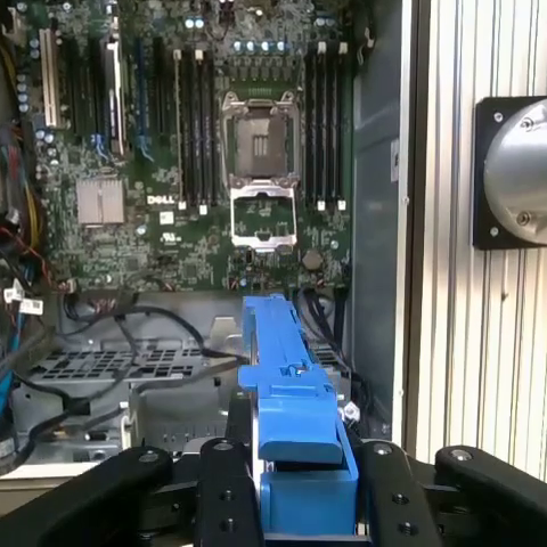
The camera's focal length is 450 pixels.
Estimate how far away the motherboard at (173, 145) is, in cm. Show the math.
Real size ≈ 31.5 cm
Opposite edges: (30, 145), (351, 145)
Apparent size = 351 - 30 = 321 px
Depth = focal length · real size / apparent size = 450 · 31.5 / 321 = 44.2 cm
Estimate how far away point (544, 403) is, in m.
0.53
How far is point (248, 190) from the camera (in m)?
0.45
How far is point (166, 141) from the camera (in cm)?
44.3
